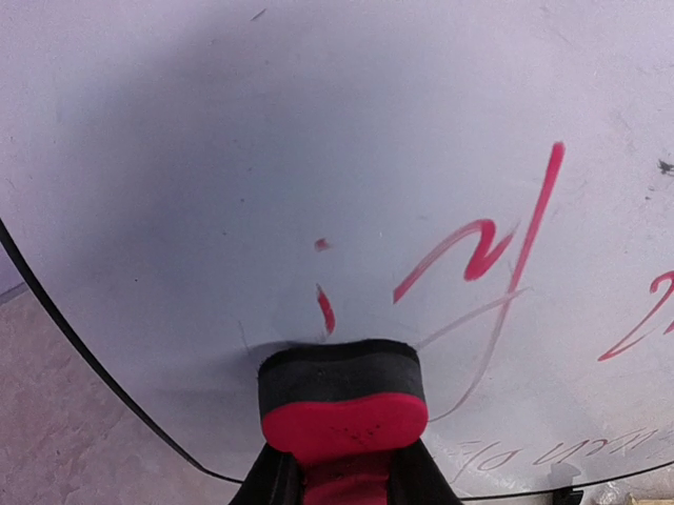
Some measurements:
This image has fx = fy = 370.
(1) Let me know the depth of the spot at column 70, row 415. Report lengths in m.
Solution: 0.263 meters.
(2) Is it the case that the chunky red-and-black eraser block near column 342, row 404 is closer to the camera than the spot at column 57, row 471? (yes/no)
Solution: Yes.
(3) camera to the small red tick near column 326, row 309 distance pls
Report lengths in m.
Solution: 0.080 meters or so.
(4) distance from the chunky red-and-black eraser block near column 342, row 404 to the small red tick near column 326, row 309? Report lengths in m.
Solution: 0.021 meters
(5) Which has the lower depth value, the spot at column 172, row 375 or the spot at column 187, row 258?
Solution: The spot at column 187, row 258 is closer.
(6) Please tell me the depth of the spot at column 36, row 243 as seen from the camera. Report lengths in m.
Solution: Approximately 0.074 meters.
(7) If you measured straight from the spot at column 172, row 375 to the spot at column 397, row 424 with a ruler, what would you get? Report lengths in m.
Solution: ~0.068 meters
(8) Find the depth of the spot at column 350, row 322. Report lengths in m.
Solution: About 0.082 meters from the camera.
